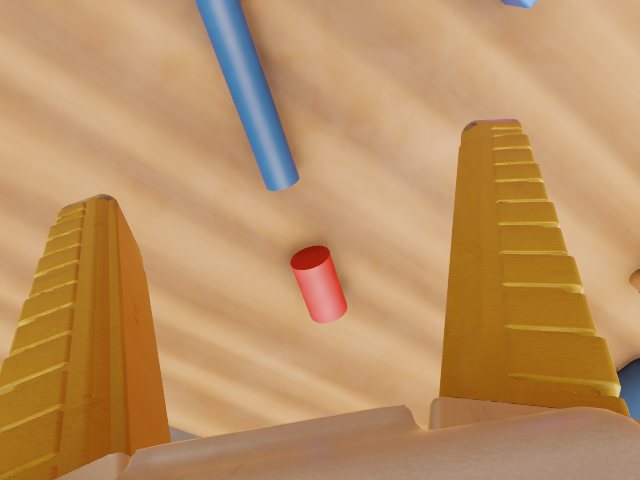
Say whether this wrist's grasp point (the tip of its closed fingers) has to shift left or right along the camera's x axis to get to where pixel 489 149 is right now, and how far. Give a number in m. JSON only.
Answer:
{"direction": "right", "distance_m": 0.059}

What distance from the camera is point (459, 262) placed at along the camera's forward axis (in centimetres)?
9.3

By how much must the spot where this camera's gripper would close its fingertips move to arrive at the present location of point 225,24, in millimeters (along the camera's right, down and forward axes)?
(-33, -81, 40)

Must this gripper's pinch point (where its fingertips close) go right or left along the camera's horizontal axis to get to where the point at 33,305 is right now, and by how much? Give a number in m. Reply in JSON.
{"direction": "left", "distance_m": 0.055}

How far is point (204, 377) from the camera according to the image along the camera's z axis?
1.149 feet

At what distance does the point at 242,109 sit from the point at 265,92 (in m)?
0.01

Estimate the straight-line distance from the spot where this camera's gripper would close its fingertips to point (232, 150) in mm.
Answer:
106

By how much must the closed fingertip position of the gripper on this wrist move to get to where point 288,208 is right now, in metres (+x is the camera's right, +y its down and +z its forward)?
(-0.010, -0.002, 0.113)

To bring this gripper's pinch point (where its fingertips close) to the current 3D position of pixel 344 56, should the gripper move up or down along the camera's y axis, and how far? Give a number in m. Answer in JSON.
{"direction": "up", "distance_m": 0.078}

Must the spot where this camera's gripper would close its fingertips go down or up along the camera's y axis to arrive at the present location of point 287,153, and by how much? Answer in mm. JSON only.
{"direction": "up", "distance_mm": 29}

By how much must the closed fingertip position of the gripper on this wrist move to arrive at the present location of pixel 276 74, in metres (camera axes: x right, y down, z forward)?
(-0.013, -0.070, 0.072)

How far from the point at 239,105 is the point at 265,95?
1.4 cm

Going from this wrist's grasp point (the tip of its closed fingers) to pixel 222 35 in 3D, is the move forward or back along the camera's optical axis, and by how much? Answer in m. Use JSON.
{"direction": "forward", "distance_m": 0.042}

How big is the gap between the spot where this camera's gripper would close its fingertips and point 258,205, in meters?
0.11

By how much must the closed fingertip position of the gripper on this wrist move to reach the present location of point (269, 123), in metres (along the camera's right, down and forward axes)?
(-0.016, -0.042, 0.065)

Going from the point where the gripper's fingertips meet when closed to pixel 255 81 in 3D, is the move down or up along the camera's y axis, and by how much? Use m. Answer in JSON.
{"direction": "up", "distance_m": 0.060}

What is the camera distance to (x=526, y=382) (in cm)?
6.4

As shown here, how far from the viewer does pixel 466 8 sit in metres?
0.23

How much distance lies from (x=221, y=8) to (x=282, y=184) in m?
0.09

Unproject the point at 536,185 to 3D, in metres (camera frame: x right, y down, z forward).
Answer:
(0.052, -0.013, 0.108)
